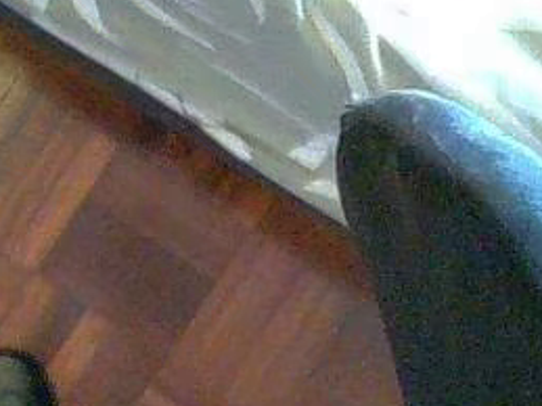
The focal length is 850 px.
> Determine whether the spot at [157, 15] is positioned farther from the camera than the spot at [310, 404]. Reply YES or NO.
NO
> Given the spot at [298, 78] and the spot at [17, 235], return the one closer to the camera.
the spot at [298, 78]
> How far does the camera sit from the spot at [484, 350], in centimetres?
8 cm
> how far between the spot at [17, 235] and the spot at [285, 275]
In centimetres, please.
22 cm
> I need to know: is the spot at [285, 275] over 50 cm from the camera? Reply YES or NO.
YES
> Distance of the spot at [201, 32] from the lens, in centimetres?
41 cm
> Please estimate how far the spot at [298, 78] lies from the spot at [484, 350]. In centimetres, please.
33 cm
